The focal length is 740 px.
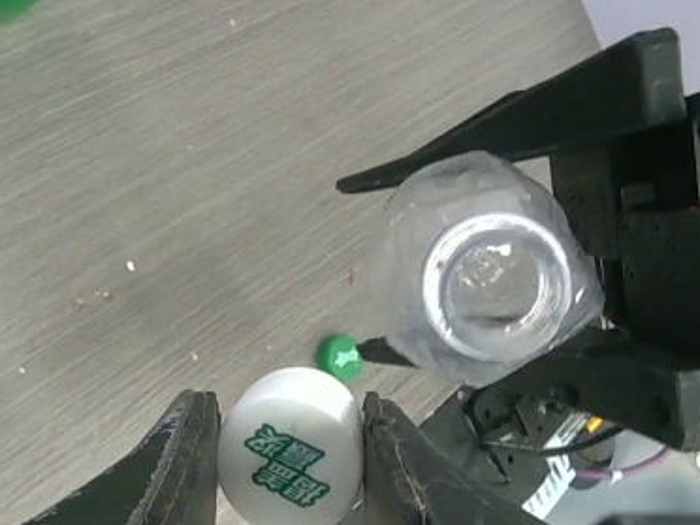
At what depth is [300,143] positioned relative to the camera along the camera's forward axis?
19.11 inches

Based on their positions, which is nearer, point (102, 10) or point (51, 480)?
point (51, 480)

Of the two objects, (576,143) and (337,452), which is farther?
(576,143)

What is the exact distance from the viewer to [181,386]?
0.405 metres

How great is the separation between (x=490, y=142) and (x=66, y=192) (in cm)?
25.0

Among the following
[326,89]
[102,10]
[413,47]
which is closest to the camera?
[102,10]

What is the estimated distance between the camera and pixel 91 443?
36.9 cm

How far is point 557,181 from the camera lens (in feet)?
0.863

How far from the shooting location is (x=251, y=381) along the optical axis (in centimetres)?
43.3

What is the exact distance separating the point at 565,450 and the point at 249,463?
508 mm

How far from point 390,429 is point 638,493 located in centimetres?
59.5

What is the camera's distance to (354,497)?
8.9 centimetres

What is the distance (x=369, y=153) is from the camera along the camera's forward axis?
520 mm

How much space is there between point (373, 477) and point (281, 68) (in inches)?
16.44

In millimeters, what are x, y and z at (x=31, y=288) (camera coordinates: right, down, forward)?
(-162, 13, 366)

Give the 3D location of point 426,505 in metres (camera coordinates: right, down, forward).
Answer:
(0.009, 0.028, 0.084)

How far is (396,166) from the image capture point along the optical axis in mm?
249

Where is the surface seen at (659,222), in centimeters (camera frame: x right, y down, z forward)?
(8.3, -1.0, 20.5)

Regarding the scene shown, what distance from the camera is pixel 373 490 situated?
92 mm

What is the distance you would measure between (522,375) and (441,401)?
0.956 feet

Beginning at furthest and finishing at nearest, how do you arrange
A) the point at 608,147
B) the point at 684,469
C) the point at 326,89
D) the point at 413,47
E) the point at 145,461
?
the point at 684,469 → the point at 413,47 → the point at 326,89 → the point at 608,147 → the point at 145,461

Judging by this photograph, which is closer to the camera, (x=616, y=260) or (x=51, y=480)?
(x=616, y=260)

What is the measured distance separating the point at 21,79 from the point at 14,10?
1.34 inches
